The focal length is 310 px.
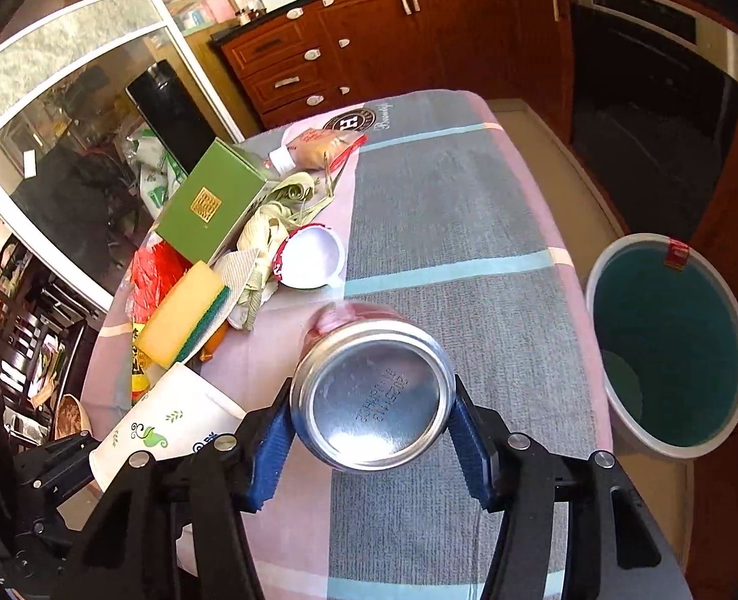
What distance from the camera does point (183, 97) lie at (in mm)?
259

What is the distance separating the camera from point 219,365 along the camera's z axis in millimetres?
232

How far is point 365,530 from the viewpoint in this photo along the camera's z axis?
138 millimetres

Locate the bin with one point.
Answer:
(670, 350)

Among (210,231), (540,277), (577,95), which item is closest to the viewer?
(540,277)

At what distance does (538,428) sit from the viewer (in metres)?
0.141

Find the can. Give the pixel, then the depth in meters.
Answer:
[372, 395], 0.096 meters

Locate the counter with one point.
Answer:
(452,224)

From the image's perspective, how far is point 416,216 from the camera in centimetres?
25.6

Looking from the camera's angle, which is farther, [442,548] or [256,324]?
[256,324]

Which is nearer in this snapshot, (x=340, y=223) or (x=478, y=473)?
(x=478, y=473)

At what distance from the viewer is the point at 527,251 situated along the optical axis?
0.203 meters

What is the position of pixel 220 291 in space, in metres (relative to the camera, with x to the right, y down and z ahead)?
(-0.098, -0.006, 0.187)

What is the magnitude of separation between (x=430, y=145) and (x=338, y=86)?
3.832 ft

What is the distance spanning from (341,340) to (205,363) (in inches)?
7.95

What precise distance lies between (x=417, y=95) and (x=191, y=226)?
386 mm

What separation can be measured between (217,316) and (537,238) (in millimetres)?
233

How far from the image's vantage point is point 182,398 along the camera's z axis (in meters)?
0.119

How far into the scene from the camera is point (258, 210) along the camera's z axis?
0.774ft

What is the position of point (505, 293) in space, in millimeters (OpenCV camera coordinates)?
(91, -4, 191)
